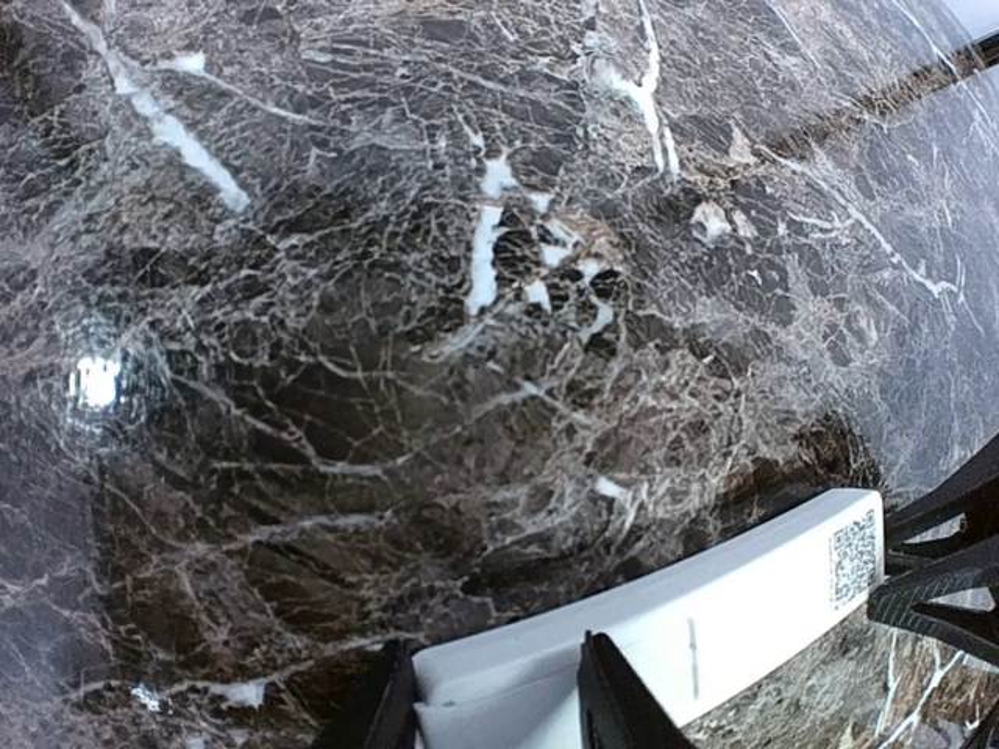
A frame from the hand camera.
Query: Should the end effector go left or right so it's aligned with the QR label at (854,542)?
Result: right
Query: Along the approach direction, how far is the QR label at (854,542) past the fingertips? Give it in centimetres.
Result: 3.5
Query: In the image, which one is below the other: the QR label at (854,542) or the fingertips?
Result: the fingertips
